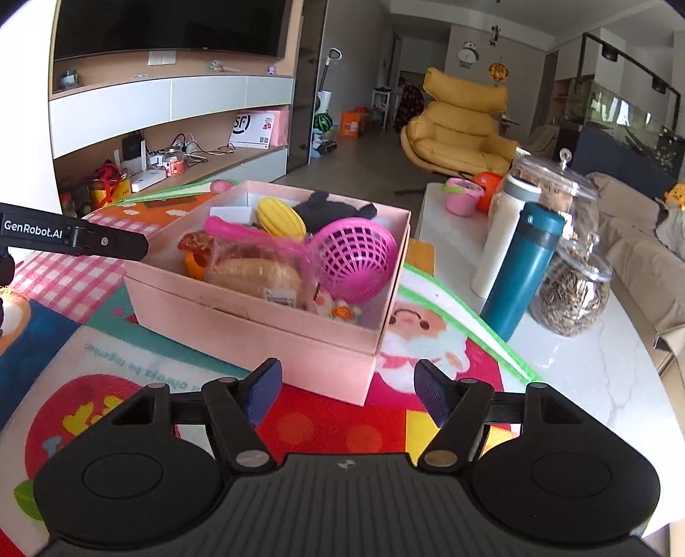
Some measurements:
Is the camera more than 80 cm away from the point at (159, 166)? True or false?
True
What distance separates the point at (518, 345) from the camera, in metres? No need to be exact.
Somewhere near 0.46 m.
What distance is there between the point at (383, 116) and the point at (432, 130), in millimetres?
I get 3387 mm.
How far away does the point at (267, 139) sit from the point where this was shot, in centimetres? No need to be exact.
Close to 188 cm.
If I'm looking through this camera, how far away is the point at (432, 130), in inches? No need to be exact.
It's 69 in away.
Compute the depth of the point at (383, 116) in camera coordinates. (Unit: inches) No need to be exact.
Close to 182 in.
